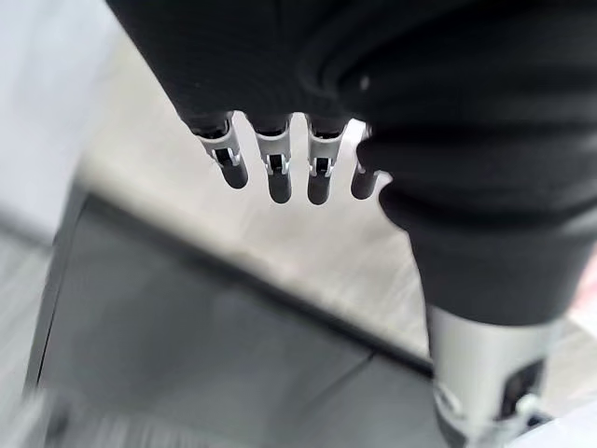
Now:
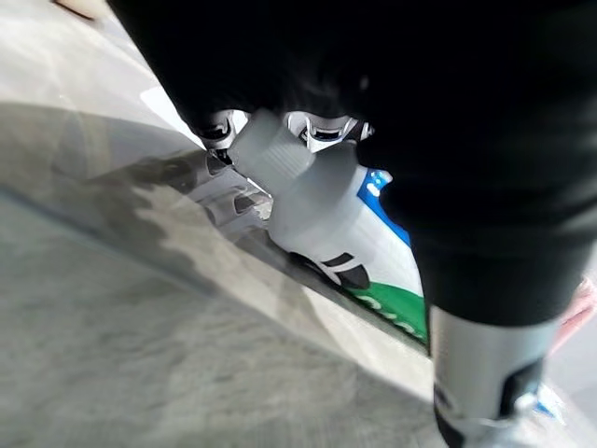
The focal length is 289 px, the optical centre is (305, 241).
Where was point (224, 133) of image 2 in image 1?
on the gripper
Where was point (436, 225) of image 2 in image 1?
on the gripper
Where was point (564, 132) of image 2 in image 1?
on the gripper
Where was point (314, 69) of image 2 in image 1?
on the gripper
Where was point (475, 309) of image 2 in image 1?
on the gripper
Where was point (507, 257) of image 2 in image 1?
on the gripper
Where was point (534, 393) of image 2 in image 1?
on the gripper
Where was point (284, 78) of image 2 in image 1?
on the gripper
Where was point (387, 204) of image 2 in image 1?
on the gripper
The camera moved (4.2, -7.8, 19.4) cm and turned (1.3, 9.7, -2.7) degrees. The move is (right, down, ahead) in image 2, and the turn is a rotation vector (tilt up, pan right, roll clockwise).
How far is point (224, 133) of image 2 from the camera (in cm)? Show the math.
Match in image 1: it moves with the camera, so can't triangulate
Depth ~ 13.1 cm
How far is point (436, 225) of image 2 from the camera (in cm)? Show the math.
Match in image 1: it moves with the camera, so can't triangulate
Depth ~ 5.7 cm
